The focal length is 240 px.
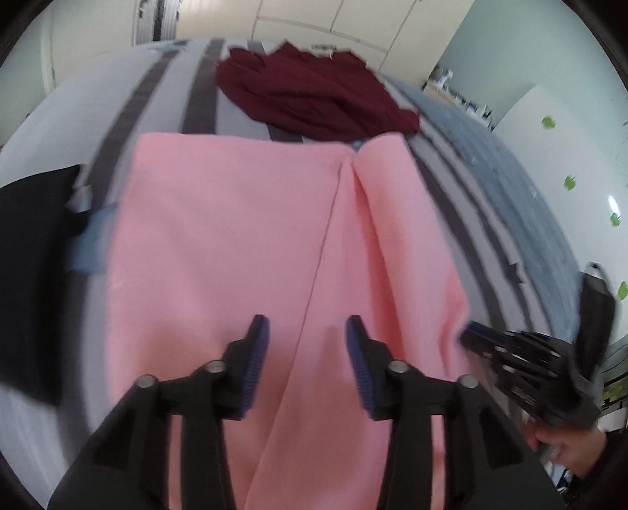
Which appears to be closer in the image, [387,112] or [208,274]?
[208,274]

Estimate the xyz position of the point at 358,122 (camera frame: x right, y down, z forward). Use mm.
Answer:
(67, -182, 290)

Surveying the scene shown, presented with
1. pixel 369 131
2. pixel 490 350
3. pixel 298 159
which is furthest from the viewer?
pixel 369 131

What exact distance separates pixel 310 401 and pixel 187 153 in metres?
0.23

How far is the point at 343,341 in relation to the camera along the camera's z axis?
157 mm

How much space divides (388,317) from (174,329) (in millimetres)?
150

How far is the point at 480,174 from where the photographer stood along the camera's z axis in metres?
0.44

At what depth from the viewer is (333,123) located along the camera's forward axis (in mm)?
273

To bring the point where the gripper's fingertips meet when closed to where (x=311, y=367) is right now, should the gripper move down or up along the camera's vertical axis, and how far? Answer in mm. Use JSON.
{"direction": "down", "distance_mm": 37}

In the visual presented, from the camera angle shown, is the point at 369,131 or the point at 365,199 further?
the point at 369,131

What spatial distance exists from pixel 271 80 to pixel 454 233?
32.1cm

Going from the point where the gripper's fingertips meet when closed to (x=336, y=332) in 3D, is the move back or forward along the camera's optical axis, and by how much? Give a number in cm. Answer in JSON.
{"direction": "forward", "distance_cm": 2.8}

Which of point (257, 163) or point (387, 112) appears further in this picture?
point (387, 112)

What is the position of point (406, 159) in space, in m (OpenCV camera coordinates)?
(0.095, -0.093, 0.209)

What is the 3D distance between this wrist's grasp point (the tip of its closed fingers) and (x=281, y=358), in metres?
0.04

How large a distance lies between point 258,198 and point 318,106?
16.7 cm

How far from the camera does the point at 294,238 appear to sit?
0.18 meters

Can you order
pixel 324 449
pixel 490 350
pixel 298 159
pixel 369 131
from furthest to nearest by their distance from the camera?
pixel 369 131 > pixel 298 159 > pixel 490 350 > pixel 324 449

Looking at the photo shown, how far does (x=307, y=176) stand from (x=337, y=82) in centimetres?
21.8

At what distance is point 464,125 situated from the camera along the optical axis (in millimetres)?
659

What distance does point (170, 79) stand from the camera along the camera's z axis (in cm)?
27.7

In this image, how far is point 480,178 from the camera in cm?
42.6

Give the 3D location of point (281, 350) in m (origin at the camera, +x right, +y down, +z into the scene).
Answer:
(-0.018, 0.060, 0.142)

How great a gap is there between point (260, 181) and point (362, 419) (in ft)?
0.67

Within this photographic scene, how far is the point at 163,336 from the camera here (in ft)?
0.40

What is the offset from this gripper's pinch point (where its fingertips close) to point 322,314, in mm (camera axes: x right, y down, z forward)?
(9, 6, 32)

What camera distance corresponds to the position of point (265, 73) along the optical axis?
0.884 ft
